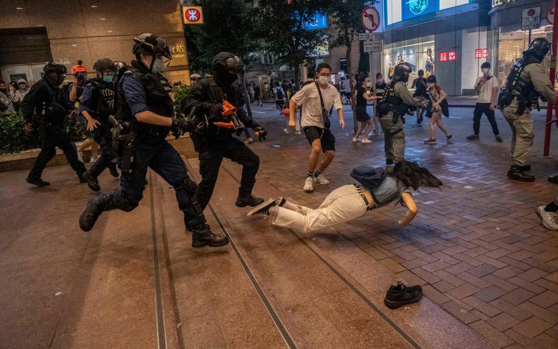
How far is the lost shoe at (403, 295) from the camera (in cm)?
267.2
